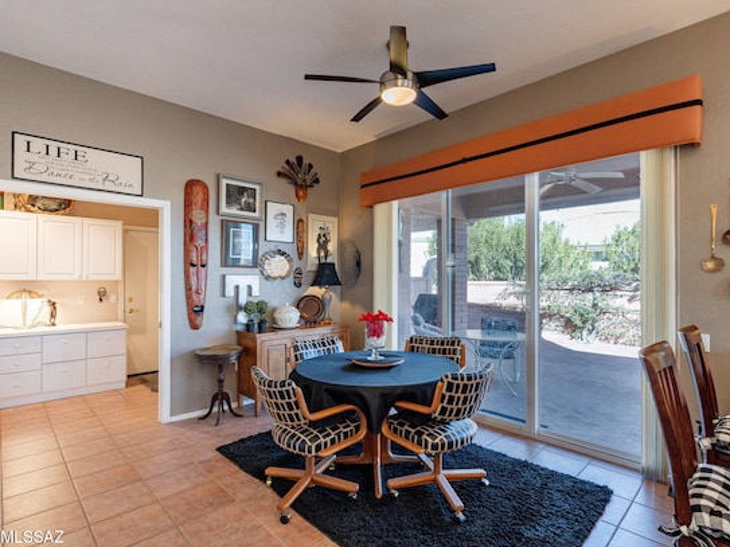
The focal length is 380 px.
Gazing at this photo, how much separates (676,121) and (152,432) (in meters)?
4.75

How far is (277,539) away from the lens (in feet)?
6.66

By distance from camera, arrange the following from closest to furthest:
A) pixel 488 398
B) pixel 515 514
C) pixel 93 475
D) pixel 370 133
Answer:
pixel 515 514 → pixel 93 475 → pixel 488 398 → pixel 370 133

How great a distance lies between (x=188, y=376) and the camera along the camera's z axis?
3.84 meters

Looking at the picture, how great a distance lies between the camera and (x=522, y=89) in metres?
3.24

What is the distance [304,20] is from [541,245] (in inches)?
99.6

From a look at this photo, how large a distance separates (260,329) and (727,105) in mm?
4150

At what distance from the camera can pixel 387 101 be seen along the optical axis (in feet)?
8.04

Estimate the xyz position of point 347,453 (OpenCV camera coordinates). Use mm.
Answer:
(-133, 1420, 2970)

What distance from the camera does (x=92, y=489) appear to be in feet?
8.30

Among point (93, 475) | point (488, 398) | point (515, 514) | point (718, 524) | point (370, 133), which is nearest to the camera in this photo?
point (718, 524)

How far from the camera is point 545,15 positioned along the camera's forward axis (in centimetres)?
238

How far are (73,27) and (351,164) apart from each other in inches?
115

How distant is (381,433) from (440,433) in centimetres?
42

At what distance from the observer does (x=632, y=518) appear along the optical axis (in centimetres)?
213

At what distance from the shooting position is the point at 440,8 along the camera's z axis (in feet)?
7.72

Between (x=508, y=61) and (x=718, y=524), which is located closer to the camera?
(x=718, y=524)

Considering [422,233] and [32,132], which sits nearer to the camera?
[32,132]

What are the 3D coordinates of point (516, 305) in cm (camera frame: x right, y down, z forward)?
(139, 30, 340)

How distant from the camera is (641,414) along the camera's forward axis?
2617mm

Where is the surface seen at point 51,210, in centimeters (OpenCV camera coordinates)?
(-377, -76, 467)

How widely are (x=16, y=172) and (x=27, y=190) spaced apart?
0.14m

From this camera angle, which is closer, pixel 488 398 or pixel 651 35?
pixel 651 35
